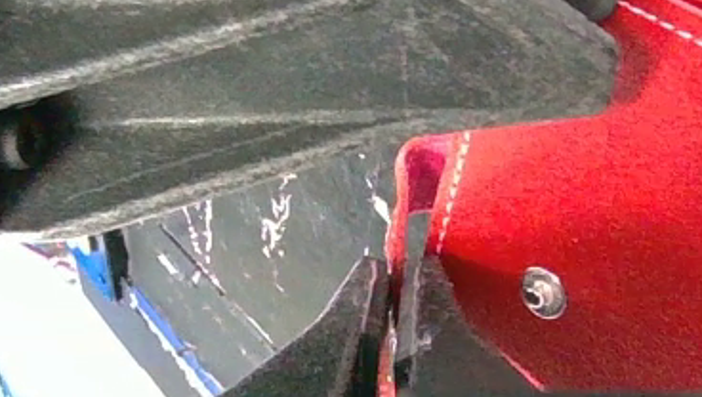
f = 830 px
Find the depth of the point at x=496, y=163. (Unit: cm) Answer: Around 13.3 cm.
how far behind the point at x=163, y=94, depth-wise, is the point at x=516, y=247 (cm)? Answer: Looks like 3.1 cm.
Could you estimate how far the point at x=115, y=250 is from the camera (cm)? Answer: About 38.8 cm from the camera.
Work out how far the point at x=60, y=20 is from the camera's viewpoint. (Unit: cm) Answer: Approximately 8.9 cm.
